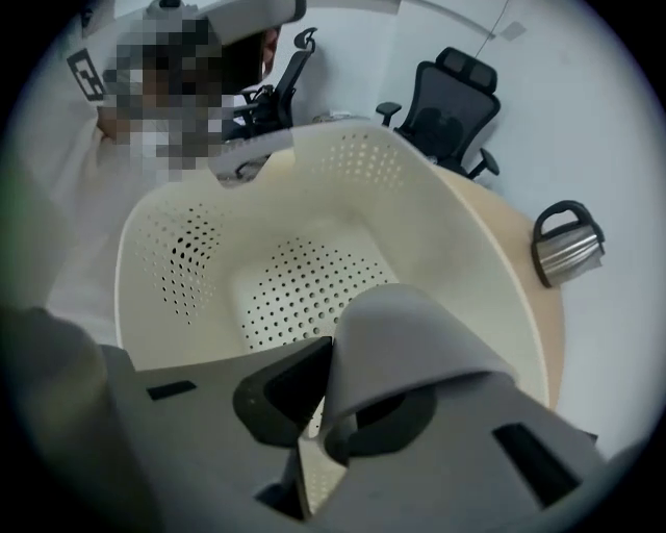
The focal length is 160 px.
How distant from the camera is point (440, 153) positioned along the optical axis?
28.58 inches

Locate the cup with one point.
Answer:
[411,334]

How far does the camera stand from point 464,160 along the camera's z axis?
29.22 inches

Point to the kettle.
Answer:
(568,245)
